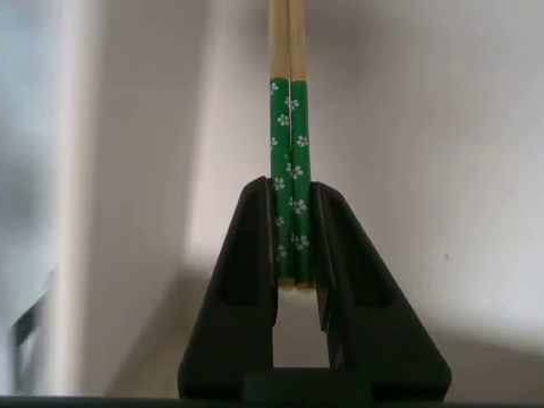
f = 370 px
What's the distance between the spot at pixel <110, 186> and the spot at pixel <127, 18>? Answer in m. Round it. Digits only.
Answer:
0.08
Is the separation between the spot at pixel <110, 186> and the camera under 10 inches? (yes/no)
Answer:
Yes
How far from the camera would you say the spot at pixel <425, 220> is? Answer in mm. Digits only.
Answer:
278
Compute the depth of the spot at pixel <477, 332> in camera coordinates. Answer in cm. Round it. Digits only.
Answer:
29
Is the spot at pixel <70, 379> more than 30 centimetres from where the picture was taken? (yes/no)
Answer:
No
